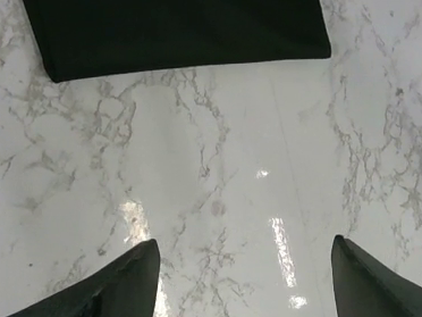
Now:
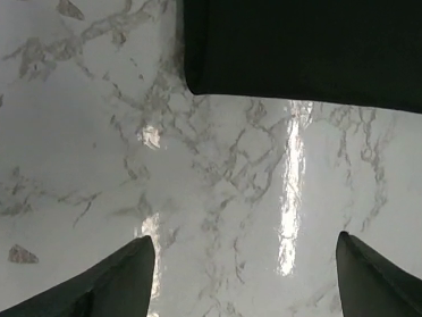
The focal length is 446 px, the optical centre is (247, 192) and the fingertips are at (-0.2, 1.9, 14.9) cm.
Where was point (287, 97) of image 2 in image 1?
[122, 72]
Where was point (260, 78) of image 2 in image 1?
[94, 64]
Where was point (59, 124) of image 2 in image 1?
out of view
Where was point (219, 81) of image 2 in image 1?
[68, 72]
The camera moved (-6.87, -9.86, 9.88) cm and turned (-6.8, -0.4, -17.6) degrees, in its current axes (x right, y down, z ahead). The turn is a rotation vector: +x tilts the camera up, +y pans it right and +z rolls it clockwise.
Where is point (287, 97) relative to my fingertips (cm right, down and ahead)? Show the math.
Same point in image 1: (122, 72)
Lens distortion: small
Corrected for the turn = (122, 72) rotated by (6.8, 0.4, 17.6) degrees = (172, -20)
Disparity in y = -20 - 97 = -117 px
Pixels from centre = -20 - 192 = -212 px
Depth = (focal length · move down - pixels from centre · move ahead) / disparity = (446 · (-9.86) - (-212) · 9.88) / (-117) = (-4397.56 - (-2094.56)) / (-117) = -2303 / (-117) = 19.7 cm
Right of the camera = (x - centre x) · depth / focal length = (287 - 247) · 19.7 / 446 = 1.8 cm
Down from the camera = (y - centre y) · depth / focal length = (97 - 192) · 19.7 / 446 = -4.2 cm
Offset = (right, down, depth) - fingertips = (1.8, -4.2, 19.7) - (-0.2, 1.9, 14.9) = (2.0, -6.1, 4.8) cm
Between the fingers? no
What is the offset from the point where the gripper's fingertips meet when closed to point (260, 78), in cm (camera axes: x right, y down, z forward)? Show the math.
Same point in image 1: (94, 64)
Lens distortion: small
Corrected for the turn = (94, 64) rotated by (6.8, 0.4, 17.6) degrees = (146, -37)
Disparity in y = -37 - 78 = -115 px
Pixels from centre = -37 - 192 = -229 px
Depth = (focal length · move down - pixels from centre · move ahead) / disparity = (446 · (-9.86) - (-229) · 9.88) / (-115) = (-4397.56 - (-2262.52)) / (-115) = -2135.04 / (-115) = 18.6 cm
Right of the camera = (x - centre x) · depth / focal length = (260 - 247) · 18.6 / 446 = 0.5 cm
Down from the camera = (y - centre y) · depth / focal length = (78 - 192) · 18.6 / 446 = -4.8 cm
Offset = (right, down, depth) - fingertips = (0.5, -4.8, 18.6) - (-0.2, 1.9, 14.9) = (0.7, -6.7, 3.7) cm
Between the fingers? no
